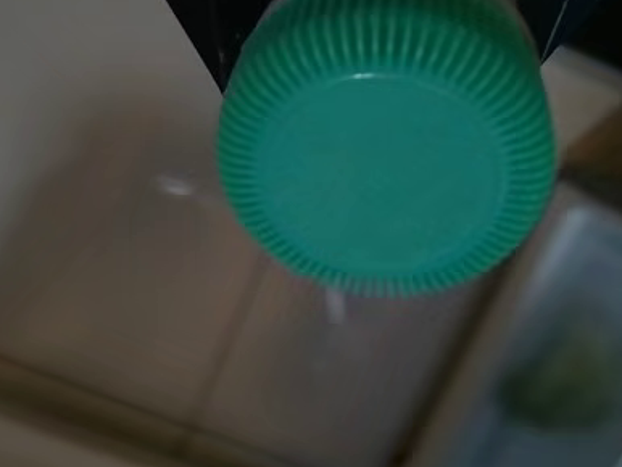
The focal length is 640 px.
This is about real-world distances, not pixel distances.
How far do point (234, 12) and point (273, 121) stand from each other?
1.8 centimetres

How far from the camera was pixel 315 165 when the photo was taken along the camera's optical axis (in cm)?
6.3

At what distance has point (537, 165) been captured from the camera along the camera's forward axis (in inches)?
2.47

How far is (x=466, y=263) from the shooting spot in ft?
0.232

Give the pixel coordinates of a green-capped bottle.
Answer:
(389, 139)

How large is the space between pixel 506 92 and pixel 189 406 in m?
0.702

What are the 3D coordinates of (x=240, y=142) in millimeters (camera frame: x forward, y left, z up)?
(63, 7, 9)

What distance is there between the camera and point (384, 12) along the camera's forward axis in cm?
5.8

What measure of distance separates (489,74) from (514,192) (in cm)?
1.3

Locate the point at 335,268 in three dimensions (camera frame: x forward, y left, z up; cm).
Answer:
(7.1, -0.3, -0.4)

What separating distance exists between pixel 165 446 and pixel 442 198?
0.723m

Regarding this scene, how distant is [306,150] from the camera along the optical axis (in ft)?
0.204

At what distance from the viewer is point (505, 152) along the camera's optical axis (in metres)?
0.060

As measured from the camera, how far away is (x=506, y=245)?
0.070 metres

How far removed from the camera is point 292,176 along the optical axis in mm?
64
